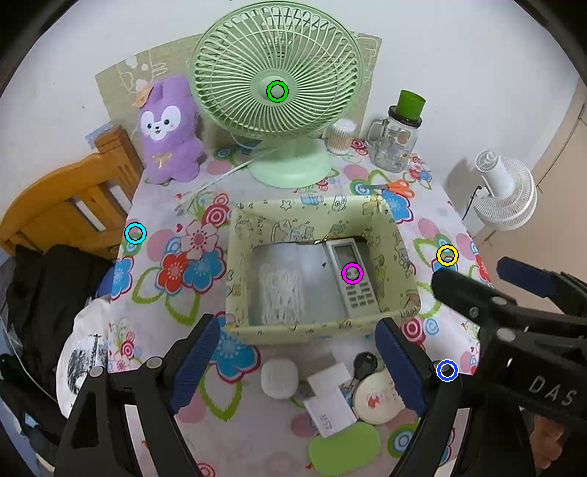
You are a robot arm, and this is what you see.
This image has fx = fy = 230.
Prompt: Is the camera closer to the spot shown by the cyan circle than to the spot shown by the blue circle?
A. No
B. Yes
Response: A. No

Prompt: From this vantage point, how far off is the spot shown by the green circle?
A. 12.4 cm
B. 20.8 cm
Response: B. 20.8 cm

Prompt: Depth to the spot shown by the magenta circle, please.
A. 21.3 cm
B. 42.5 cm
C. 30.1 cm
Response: C. 30.1 cm

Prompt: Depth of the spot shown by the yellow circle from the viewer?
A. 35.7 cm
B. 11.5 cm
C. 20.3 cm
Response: A. 35.7 cm

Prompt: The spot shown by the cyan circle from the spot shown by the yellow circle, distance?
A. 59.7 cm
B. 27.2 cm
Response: A. 59.7 cm

